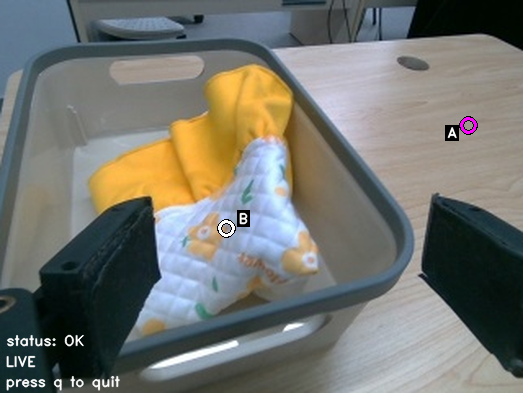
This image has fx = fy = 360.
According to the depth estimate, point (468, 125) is 0.428 meters from the camera.
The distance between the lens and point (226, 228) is 0.209 meters.
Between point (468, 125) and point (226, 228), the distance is 0.361 meters.
